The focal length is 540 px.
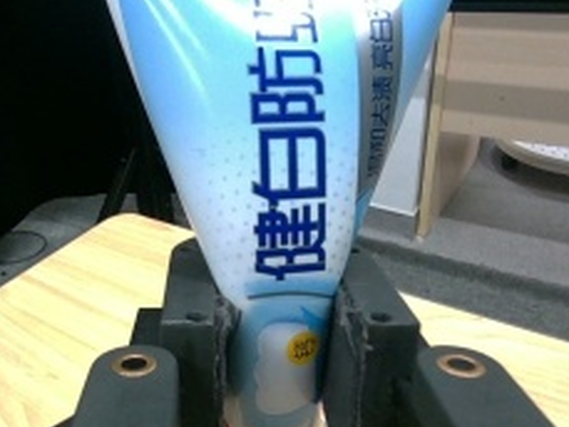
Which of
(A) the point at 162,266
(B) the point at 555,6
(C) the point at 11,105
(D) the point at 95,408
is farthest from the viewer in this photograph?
(C) the point at 11,105

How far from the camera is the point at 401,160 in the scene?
59.50 inches

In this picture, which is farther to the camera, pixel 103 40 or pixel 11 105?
pixel 103 40

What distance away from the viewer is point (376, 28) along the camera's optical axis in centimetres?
7.6

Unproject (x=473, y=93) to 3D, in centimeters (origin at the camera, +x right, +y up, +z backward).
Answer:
(43.8, 28.2, -135.3)

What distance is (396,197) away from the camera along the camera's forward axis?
156.6cm

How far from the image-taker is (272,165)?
7.6 centimetres

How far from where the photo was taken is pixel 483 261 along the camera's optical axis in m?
1.463

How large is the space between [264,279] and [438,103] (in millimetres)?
1400

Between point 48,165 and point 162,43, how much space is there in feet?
4.854

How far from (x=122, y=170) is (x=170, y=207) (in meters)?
0.201

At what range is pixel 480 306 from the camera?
1.337 m

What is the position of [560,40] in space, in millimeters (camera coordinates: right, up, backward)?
(568, 357, -1222)

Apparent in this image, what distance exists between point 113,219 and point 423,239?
46.07 inches

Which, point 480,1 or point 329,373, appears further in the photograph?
point 480,1

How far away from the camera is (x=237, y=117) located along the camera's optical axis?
74mm

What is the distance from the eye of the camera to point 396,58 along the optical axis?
0.078 m

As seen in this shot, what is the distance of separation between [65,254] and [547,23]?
3.692ft

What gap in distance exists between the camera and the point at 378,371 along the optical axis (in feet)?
0.250

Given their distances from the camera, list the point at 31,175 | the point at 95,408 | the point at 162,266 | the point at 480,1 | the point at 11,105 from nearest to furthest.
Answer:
the point at 95,408 < the point at 162,266 < the point at 480,1 < the point at 11,105 < the point at 31,175

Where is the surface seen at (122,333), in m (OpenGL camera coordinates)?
(-0.123, -0.092, -0.395)

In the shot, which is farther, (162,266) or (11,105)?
(11,105)

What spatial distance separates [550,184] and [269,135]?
6.303 feet
